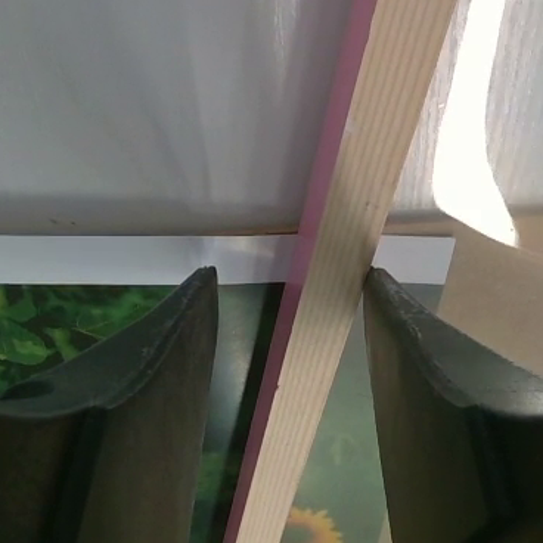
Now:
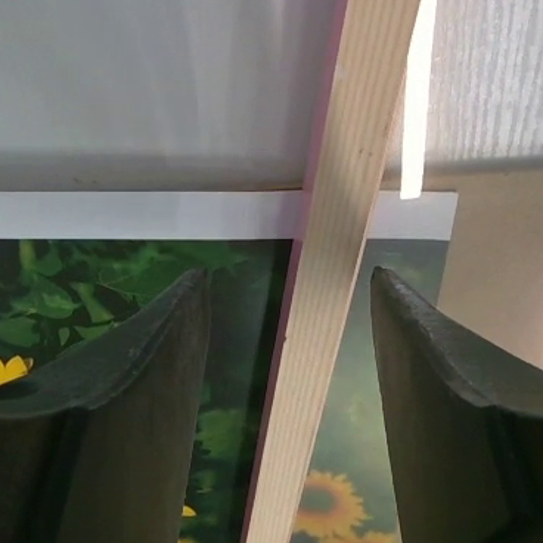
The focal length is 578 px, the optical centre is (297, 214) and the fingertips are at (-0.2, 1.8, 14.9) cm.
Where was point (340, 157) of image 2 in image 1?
[346, 204]
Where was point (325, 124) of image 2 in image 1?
[333, 172]
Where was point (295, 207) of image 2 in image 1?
[290, 251]
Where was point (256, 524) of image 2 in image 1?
out of view
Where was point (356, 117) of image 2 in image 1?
[365, 170]
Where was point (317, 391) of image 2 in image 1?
[306, 431]
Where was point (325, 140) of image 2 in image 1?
[332, 186]
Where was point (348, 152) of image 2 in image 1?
[355, 202]
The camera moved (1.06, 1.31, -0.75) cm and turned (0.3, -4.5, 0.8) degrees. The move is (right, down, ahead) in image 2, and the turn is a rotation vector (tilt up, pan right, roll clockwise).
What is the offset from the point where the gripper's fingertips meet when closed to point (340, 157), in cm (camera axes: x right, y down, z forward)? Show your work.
Same point in image 1: (346, 204)
Lens distortion: small
With the camera's turn undone = (346, 204) rotated by (-0.3, 4.5, -0.8) degrees = (392, 206)
Shift in x = 392 - 340 = 52 px
Pixels from centre = 392 - 297 = 95 px
Depth = (focal length * move right - pixels from centre * move ahead) / shift = (578 * 1.06 - 95 * (-0.75)) / 52 = (612.68 - (-71.25)) / 52 = 683.93 / 52 = 13.2 cm
Right of the camera = (x - centre x) * depth / focal length = (340 - 297) * 13.2 / 578 = 1.0 cm
Down from the camera = (y - centre y) * depth / focal length = (157 - 214) * 13.2 / 578 = -1.3 cm
From the fingertips = (right, down, depth) - fingertips = (1.0, -1.3, 13.2) - (-0.2, 1.8, 14.9) = (1.2, -3.1, -1.7) cm
Would the fingertips close on that exact spot? no
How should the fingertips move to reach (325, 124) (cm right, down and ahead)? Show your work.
Same point in image 1: (333, 172)
Lens distortion: small
With the camera's turn undone = (333, 172) rotated by (-0.3, 4.5, -0.8) degrees = (378, 174)
Shift in x = 378 - 325 = 53 px
Pixels from centre = 378 - 297 = 81 px
Depth = (focal length * move right - pixels from centre * move ahead) / shift = (578 * 1.06 - 81 * (-0.75)) / 53 = (612.68 - (-60.75)) / 53 = 673.43 / 53 = 12.7 cm
Right of the camera = (x - centre x) * depth / focal length = (325 - 297) * 12.7 / 578 = 0.6 cm
Down from the camera = (y - centre y) * depth / focal length = (124 - 214) * 12.7 / 578 = -2.0 cm
From the fingertips = (right, down, depth) - fingertips = (0.6, -2.0, 12.7) - (-0.2, 1.8, 14.9) = (0.8, -3.8, -2.2) cm
Would the fingertips close on that exact spot? no
